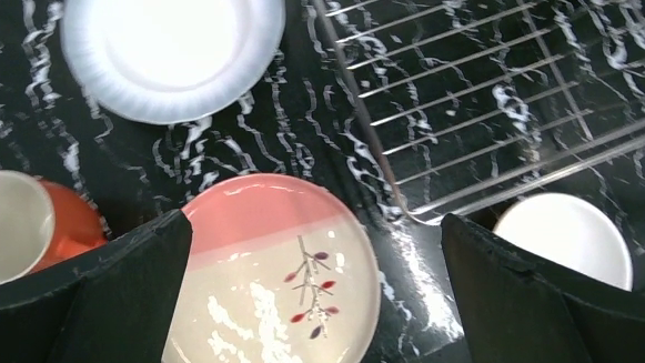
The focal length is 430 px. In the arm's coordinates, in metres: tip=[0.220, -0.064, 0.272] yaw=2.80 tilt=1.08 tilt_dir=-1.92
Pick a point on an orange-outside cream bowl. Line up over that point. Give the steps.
Orange-outside cream bowl: pixel (9, 224)
Spot straight below the gripper: (315, 240)
Error right in the picture ≈ -0.259 m
Error up in the picture ≈ 0.009 m
Picture right, in the arm's axes = (cos(yaw), sin(yaw)) = (cos(2.80), sin(2.80)) = (-0.942, 0.335)
Picture up, in the arm's axes = (-sin(yaw), cos(yaw)) = (-0.335, -0.942)
Move = error right * picture right + error up * picture up = -0.259 * (-0.942, 0.335) + 0.009 * (-0.335, -0.942) = (0.241, -0.095) m
Target = tip + move = (0.220, -0.064) + (0.241, -0.095) = (0.461, -0.159) m
Length of the move = sqrt(0.241^2 + (-0.095)^2) = 0.259 m
Lined up to begin with (within 0.02 m)? 0.259 >= 0.02, so no
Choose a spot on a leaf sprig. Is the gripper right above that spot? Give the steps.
Leaf sprig: pixel (312, 289)
Spot straight below the gripper: (315, 240)
Error right in the picture ≈ -0.003 m
Error up in the picture ≈ -0.043 m
Picture right, in the arm's axes = (cos(yaw), sin(yaw)) = (cos(2.80), sin(2.80)) = (-0.942, 0.335)
Picture up, in the arm's axes = (-sin(yaw), cos(yaw)) = (-0.335, -0.942)
Move = error right * picture right + error up * picture up = -0.003 * (-0.942, 0.335) + (-0.043) * (-0.335, -0.942) = (0.017, 0.040) m
Target = tip + move = (0.220, -0.064) + (0.017, 0.040) = (0.237, -0.024) m
Length of the move = sqrt(0.017^2 + 0.040^2) = 0.043 m
Lined up (within 0.02 m)? 0.043 >= 0.02, so no
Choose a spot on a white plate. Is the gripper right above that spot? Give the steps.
White plate: pixel (171, 18)
Spot straight below the gripper: (315, 240)
Error right in the picture ≈ -0.149 m
Error up in the picture ≈ 0.219 m
Picture right, in the arm's axes = (cos(yaw), sin(yaw)) = (cos(2.80), sin(2.80)) = (-0.942, 0.335)
Picture up, in the arm's axes = (-sin(yaw), cos(yaw)) = (-0.335, -0.942)
Move = error right * picture right + error up * picture up = -0.149 * (-0.942, 0.335) + 0.219 * (-0.335, -0.942) = (0.067, -0.256) m
Target = tip + move = (0.220, -0.064) + (0.067, -0.256) = (0.287, -0.320) m
Length of the move = sqrt(0.067^2 + (-0.256)^2) = 0.265 m
Lined up (within 0.02 m)? 0.265 >= 0.02, so no
